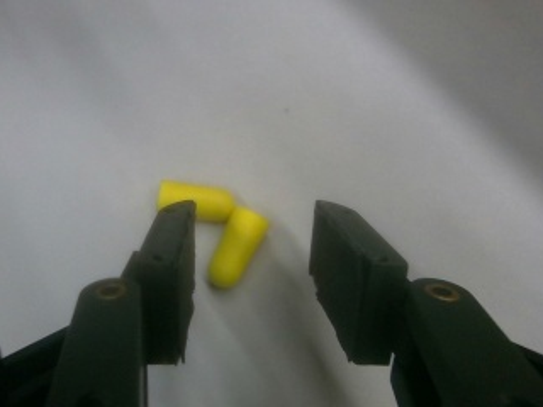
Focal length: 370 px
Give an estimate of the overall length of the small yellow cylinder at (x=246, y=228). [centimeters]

around 2.6 centimeters

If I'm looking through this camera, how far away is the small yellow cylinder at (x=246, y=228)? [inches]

around 4.6 inches

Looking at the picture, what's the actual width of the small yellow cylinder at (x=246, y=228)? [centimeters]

around 1.1 centimeters

